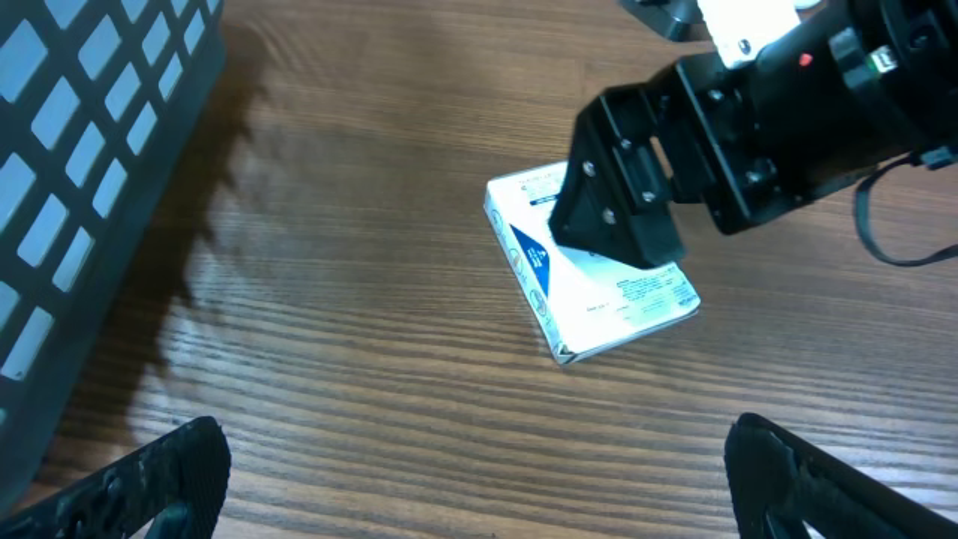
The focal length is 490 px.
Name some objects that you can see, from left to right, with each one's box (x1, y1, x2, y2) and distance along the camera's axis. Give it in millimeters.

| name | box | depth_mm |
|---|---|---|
| gray plastic basket | [0, 0, 225, 514] | 194 |
| white box | [485, 163, 701, 365] | 244 |

